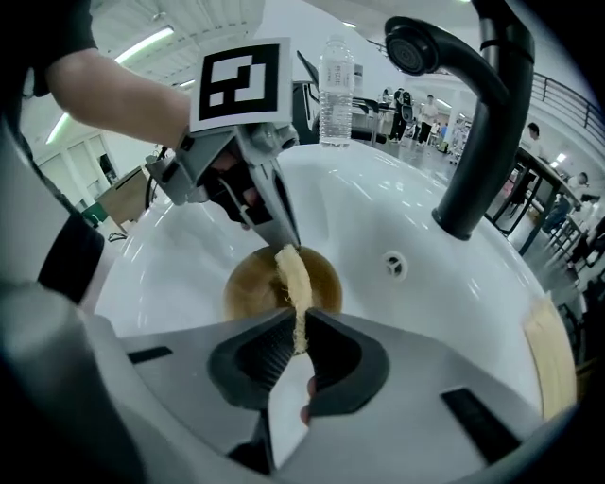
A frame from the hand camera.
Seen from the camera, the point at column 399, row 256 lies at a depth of 0.11 metres.
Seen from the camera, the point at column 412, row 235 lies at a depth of 0.11 metres.
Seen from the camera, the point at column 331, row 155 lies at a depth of 0.24 metres.
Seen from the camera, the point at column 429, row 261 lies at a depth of 0.09 metres.
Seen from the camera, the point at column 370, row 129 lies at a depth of 0.76 metres.
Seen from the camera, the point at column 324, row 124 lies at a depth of 0.23 metres.
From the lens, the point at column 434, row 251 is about 0.09 metres away.
